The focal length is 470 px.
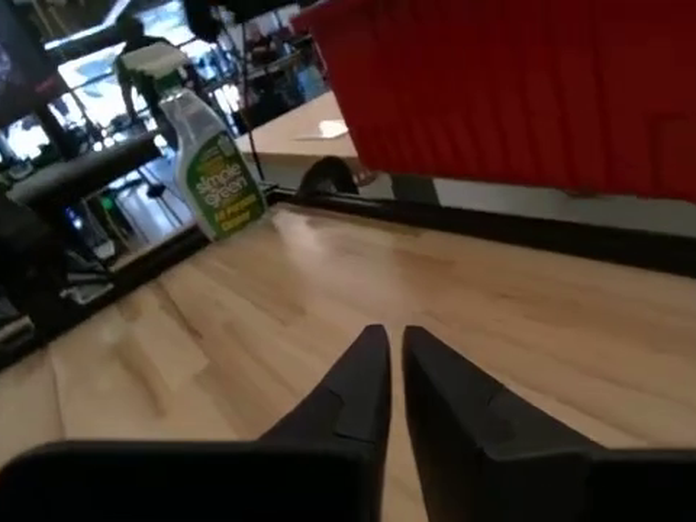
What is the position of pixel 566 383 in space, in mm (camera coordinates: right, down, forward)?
(128, 72, 275)

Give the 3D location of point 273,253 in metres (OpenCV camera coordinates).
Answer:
(-0.094, -0.010, 0.600)

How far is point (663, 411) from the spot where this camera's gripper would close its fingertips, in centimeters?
20.7

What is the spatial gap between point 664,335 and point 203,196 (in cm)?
56.0

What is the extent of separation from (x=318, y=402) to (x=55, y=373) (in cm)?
58.4

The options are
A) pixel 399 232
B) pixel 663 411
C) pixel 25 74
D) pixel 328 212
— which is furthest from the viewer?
pixel 25 74

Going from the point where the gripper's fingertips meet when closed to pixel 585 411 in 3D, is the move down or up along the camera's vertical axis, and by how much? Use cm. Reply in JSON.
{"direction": "down", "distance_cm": 6.3}

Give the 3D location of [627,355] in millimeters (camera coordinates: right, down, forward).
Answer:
(164, 56, 275)

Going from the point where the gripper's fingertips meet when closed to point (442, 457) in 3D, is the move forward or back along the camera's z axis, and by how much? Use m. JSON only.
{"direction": "back", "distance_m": 0.037}

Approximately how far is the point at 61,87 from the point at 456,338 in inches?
41.53

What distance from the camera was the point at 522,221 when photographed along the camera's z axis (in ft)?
1.395

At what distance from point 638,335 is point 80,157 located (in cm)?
120.4

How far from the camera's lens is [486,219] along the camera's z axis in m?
0.454

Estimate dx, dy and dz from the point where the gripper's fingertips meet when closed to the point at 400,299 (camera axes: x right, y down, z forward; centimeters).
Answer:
(3.5, 1.4, 30.1)

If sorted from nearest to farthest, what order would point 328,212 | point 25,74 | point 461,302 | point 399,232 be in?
1. point 461,302
2. point 399,232
3. point 328,212
4. point 25,74

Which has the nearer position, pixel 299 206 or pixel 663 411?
pixel 663 411

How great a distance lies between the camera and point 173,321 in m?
0.538

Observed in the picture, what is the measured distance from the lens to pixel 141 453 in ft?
0.115

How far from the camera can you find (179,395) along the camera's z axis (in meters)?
0.410

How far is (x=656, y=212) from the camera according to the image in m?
0.352

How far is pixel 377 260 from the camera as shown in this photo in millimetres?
486

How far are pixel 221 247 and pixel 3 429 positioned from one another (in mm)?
331

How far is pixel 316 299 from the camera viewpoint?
0.462m

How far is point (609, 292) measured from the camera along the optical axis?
32.5cm

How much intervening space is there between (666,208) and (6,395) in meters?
0.684

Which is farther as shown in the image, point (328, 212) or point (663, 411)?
point (328, 212)
